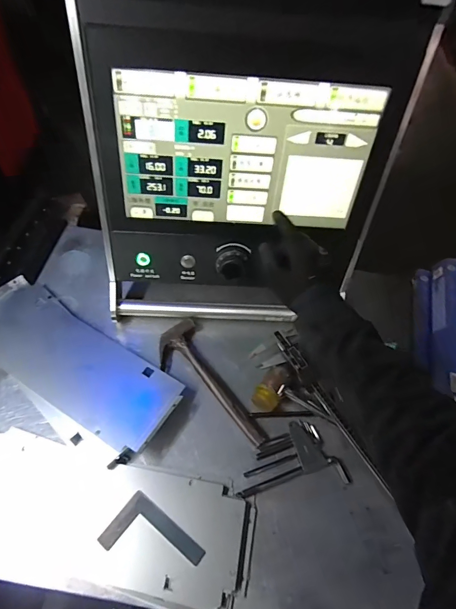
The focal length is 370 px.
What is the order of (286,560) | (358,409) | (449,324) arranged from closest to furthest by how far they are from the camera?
1. (358,409)
2. (286,560)
3. (449,324)

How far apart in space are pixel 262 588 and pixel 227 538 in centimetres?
7.8

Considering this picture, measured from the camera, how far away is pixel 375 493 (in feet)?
1.87

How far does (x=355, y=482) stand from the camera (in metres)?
0.58

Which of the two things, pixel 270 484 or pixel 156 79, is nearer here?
pixel 156 79

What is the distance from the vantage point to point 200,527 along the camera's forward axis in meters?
0.51

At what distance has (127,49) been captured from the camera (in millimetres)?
471

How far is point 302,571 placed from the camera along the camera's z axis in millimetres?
507

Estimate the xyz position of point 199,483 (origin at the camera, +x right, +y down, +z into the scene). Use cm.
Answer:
(-4.4, 27.1, 54.9)

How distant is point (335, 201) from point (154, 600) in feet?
2.04

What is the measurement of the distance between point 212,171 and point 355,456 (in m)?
0.50

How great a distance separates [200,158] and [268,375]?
368mm

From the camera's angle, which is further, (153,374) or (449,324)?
(449,324)

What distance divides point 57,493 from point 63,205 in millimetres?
708

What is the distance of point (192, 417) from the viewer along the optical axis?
626mm

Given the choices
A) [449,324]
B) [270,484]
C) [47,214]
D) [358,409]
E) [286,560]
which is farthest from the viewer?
[47,214]

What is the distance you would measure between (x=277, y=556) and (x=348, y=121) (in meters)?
0.61

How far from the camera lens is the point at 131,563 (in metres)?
0.48

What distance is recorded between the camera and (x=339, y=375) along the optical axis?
468 millimetres

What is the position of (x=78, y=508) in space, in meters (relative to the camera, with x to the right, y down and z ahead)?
(-0.216, 0.294, 0.517)

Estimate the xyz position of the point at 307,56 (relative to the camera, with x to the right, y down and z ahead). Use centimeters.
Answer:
(10.1, -31.8, 50.2)

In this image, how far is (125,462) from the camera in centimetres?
55.9

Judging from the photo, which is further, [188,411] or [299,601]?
[188,411]
